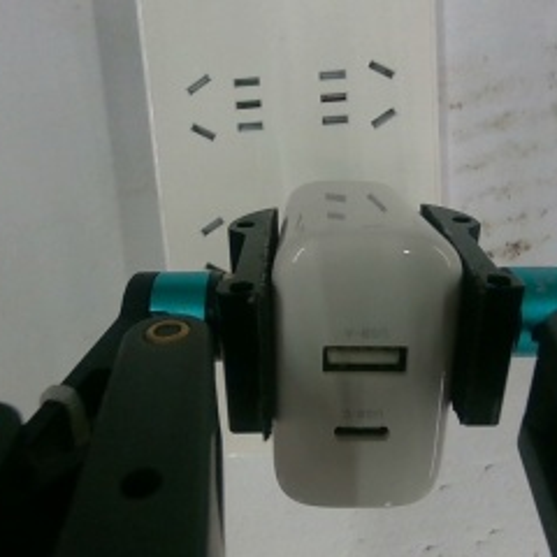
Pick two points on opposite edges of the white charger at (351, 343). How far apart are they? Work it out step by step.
Real size ~ 3.2 cm
Endpoints: (277, 343), (451, 343)
Apparent size = 451 - 277 = 174 px
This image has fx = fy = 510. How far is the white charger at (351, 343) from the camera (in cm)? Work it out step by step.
Depth = focal length * real size / apparent size = 510 * 3.2 / 174 = 9.4 cm
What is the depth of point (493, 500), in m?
0.197
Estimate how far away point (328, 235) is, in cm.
8.7
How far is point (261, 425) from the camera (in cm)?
9.2
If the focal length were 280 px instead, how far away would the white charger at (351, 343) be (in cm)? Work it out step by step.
Depth = focal length * real size / apparent size = 280 * 3.2 / 174 = 5.1 cm
